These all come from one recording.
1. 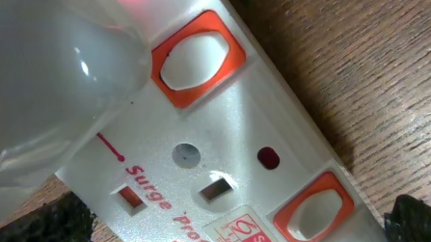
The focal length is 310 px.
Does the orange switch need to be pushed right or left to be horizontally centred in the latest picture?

left

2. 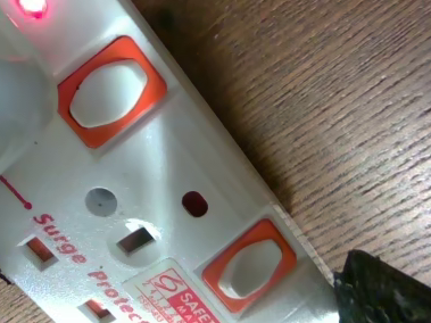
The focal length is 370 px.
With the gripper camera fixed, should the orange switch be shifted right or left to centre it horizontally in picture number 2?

right

